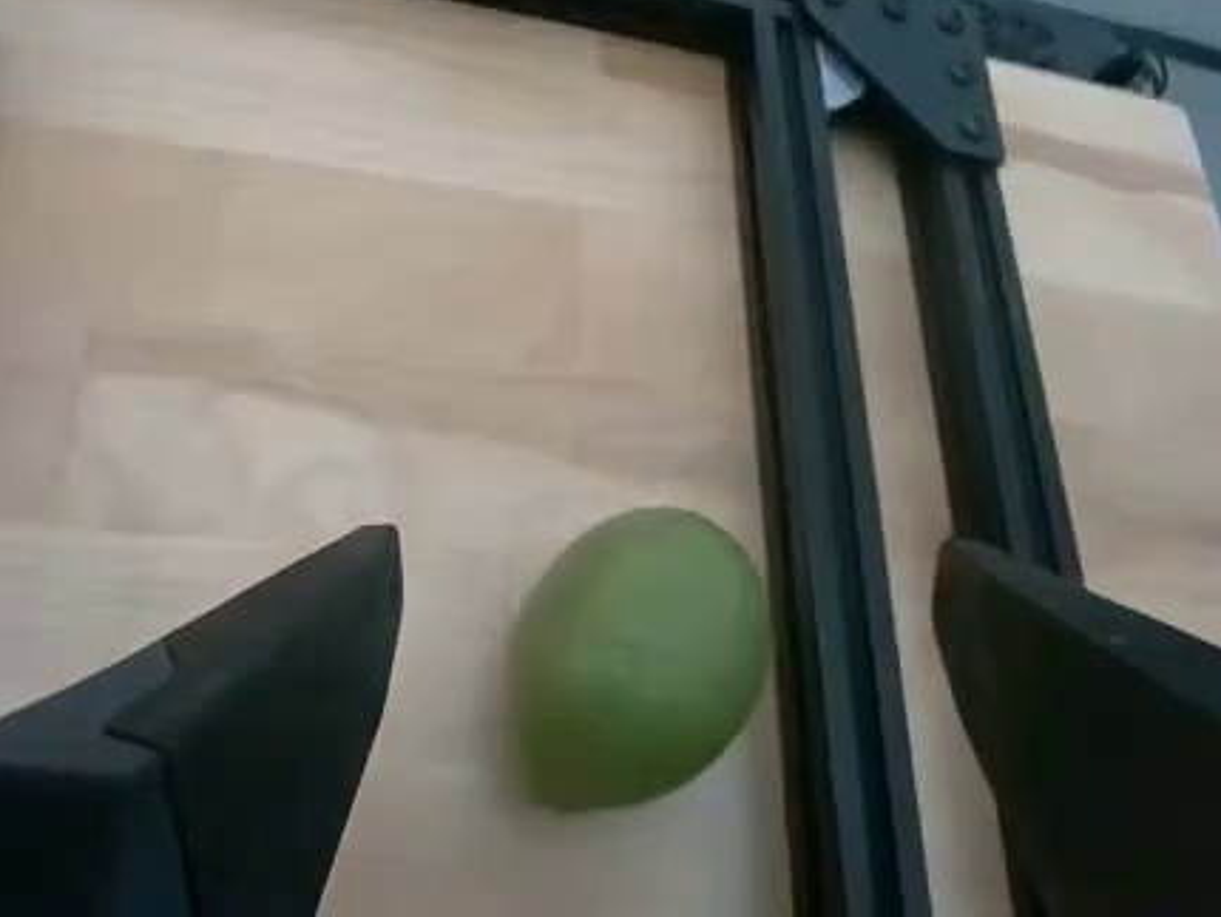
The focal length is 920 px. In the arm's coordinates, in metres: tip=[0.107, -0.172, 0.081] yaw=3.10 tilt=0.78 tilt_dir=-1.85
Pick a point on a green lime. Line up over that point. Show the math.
Green lime: pixel (640, 654)
Going straight down, the gripper lands at: (576, 640)
Offset right in the picture: about 0.011 m
Offset up in the picture: about -0.003 m
Picture right, in the arm's axes = (cos(yaw), sin(yaw)) = (cos(3.10), sin(3.10)) = (-0.999, 0.042)
Picture up, in the arm's axes = (-sin(yaw), cos(yaw)) = (-0.042, -0.999)
Move = offset right * picture right + offset up * picture up = 0.011 * (-0.999, 0.042) + (-0.003) * (-0.042, -0.999) = (-0.011, 0.003) m
Goal = tip + move = (0.107, -0.172) + (-0.011, 0.003) = (0.096, -0.169) m
Distance to move = sqrt((-0.011)^2 + 0.003^2) = 0.011 m
Lined up to begin with (within 0.02 m)? 0.011 < 0.02, so yes
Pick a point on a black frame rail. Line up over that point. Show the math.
Black frame rail: pixel (819, 464)
Going straight down, the gripper lands at: (576, 640)
Offset right in the picture: about 0.062 m
Offset up in the picture: about 0.047 m
Picture right, in the arm's axes = (cos(yaw), sin(yaw)) = (cos(3.10), sin(3.10)) = (-0.999, 0.042)
Picture up, in the arm's axes = (-sin(yaw), cos(yaw)) = (-0.042, -0.999)
Move = offset right * picture right + offset up * picture up = 0.062 * (-0.999, 0.042) + 0.047 * (-0.042, -0.999) = (-0.064, -0.044) m
Goal = tip + move = (0.107, -0.172) + (-0.064, -0.044) = (0.043, -0.216) m
Distance to move = sqrt((-0.064)^2 + (-0.044)^2) = 0.078 m
Lined up to begin with (within 0.02 m)? 0.078 >= 0.02, so no
